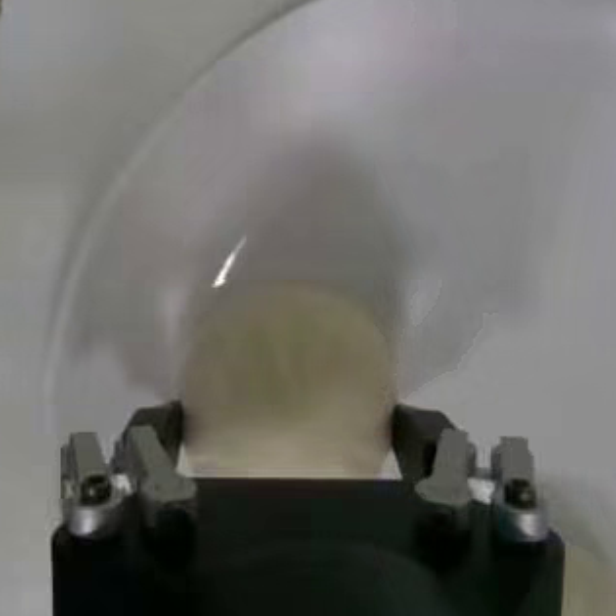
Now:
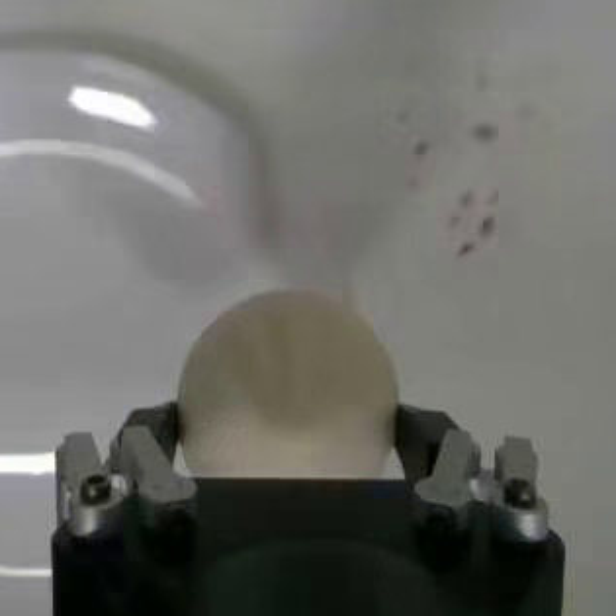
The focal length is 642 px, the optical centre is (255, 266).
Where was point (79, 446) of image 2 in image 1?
on the gripper
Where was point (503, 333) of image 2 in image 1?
out of view
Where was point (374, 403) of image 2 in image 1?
moved
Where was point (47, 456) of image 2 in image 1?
hidden
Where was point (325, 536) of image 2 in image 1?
on the gripper
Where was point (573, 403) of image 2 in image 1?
out of view
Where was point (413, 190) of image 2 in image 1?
out of view
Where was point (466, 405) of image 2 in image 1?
out of view
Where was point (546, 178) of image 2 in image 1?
out of view
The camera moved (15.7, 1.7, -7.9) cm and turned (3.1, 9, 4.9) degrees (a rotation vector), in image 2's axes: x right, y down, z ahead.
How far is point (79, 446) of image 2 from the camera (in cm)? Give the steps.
In image 1: it moves with the camera, so can't triangulate
Depth by eye ≈ 17.0 cm
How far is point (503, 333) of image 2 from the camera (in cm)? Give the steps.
In image 1: out of view, so can't triangulate
Depth by eye ≈ 36.9 cm
